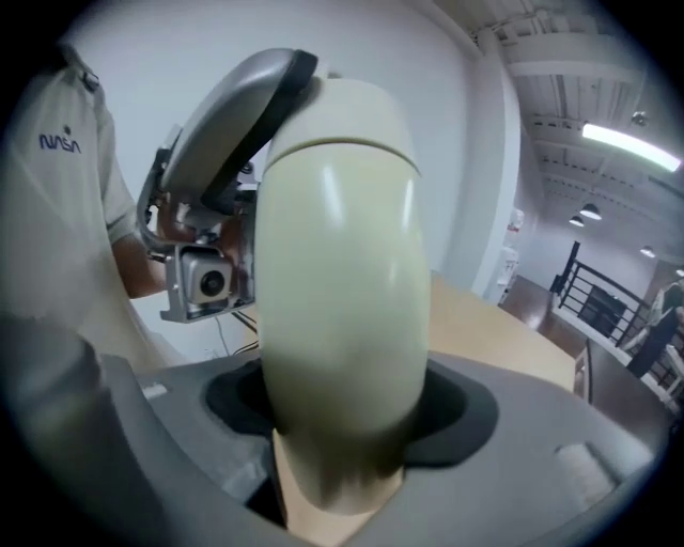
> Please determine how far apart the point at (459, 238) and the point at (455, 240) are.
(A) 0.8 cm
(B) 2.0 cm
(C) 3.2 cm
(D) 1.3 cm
(C) 3.2 cm
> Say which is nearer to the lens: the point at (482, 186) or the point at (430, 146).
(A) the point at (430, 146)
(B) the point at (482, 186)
(A) the point at (430, 146)
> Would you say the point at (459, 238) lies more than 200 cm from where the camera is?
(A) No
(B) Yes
(A) No
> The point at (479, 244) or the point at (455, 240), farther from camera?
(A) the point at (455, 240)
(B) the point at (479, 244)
(A) the point at (455, 240)
